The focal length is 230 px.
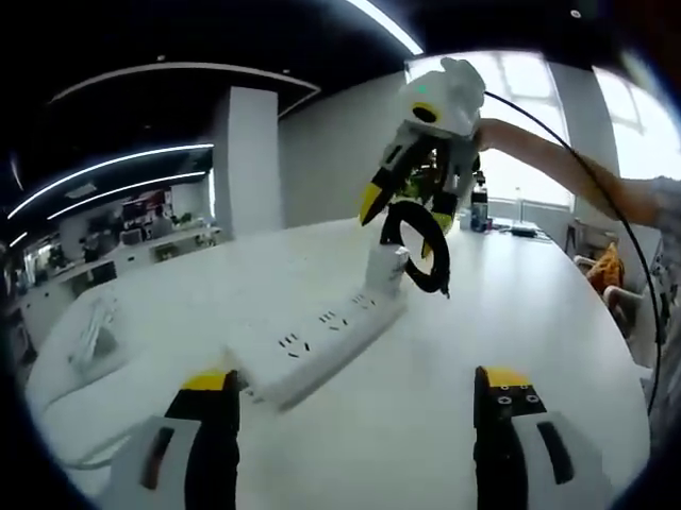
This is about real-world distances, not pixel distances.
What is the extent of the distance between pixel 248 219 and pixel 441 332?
286.4 cm

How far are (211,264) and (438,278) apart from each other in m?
0.57

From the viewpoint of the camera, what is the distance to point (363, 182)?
268.7 cm

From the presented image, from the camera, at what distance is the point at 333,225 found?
3.488 ft

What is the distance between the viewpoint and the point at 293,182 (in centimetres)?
345.1

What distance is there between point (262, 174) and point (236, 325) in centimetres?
289.6

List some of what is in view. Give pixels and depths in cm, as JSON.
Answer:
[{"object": "white power strip", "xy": [319, 338], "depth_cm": 17.3}, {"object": "bottle", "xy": [479, 207], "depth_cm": 74.8}, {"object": "white charger", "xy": [385, 271], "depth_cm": 24.0}]

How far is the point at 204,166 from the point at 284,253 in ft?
16.70

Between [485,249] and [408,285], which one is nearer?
[408,285]

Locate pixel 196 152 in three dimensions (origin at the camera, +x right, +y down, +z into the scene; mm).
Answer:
(-3444, -2548, 3652)

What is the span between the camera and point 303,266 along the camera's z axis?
0.46 m

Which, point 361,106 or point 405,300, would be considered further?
point 361,106

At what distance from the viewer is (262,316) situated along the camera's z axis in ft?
0.88

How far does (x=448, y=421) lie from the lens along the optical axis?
11.2 cm

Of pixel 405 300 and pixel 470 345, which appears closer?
pixel 470 345

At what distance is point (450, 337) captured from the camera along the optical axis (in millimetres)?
202

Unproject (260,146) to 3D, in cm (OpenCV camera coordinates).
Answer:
(-120.0, -159.8, 249.7)

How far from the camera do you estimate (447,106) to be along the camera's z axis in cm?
14.7
